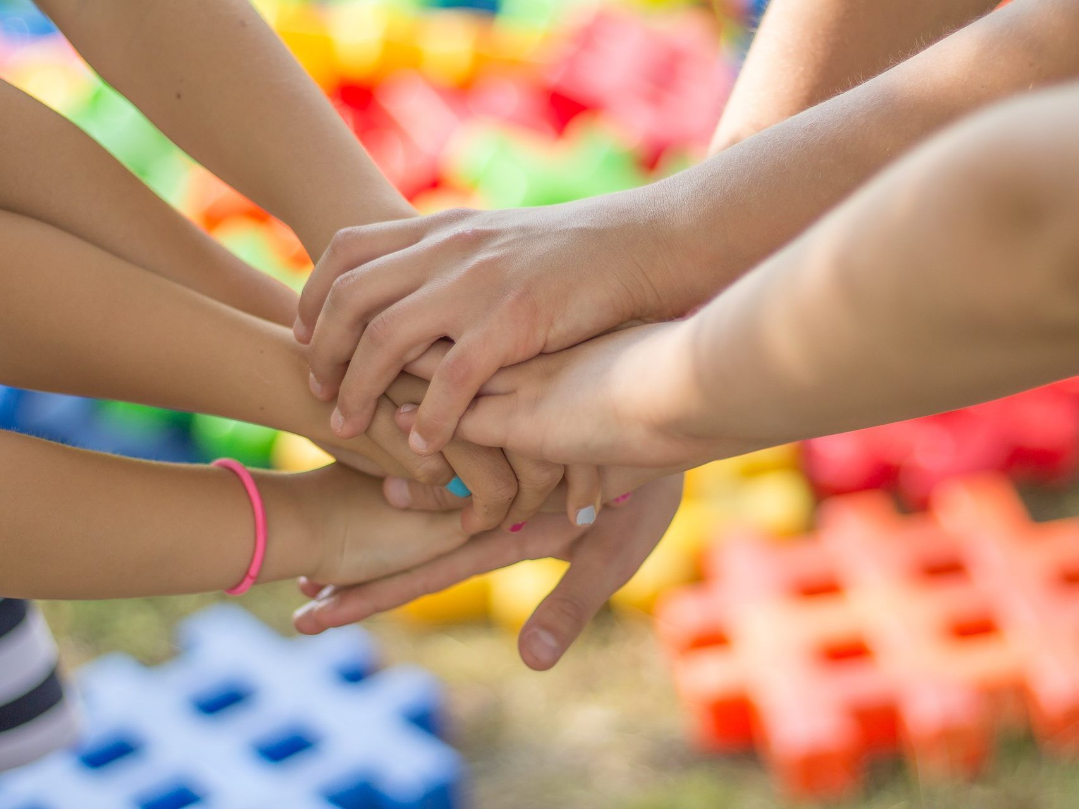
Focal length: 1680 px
Q1. Estimate how far from the lens the pink rubber bracelet is. Measure in mm.
A1. 672 mm.

